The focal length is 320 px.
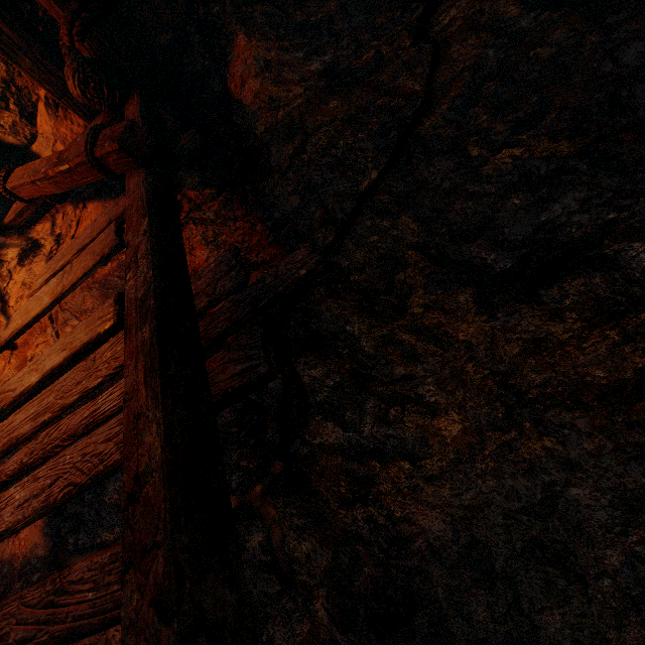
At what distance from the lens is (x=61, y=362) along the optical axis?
1.97 metres

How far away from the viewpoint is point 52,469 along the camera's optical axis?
1.64m

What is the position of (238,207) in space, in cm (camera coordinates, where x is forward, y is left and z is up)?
(208, 54, 74)

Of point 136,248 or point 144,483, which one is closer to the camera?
point 144,483

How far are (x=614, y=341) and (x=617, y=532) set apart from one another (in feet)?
2.21

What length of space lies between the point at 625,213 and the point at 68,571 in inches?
105

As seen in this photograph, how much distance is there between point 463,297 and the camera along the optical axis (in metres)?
1.53

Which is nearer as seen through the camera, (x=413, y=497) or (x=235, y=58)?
(x=413, y=497)

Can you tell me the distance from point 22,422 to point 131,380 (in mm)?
1495

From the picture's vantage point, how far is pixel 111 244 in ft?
7.29

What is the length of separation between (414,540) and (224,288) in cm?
131

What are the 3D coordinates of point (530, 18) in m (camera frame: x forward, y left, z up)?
(1.58, -1.02, 1.49)

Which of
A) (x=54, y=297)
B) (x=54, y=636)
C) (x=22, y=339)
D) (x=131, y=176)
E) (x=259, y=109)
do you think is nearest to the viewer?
(x=54, y=636)

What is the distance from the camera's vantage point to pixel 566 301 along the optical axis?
1333mm

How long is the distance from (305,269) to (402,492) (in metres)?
0.99

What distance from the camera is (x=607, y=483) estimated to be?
1182 millimetres

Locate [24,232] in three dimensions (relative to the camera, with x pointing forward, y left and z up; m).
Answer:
(2.90, 2.67, 0.81)

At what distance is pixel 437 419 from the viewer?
136cm

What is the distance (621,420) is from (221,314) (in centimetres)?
161

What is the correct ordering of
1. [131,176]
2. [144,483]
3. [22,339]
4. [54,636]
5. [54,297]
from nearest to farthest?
1. [144,483]
2. [54,636]
3. [131,176]
4. [54,297]
5. [22,339]

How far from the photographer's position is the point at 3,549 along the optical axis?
2043 millimetres

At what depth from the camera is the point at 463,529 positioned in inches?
47.6

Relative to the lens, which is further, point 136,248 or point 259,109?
point 259,109
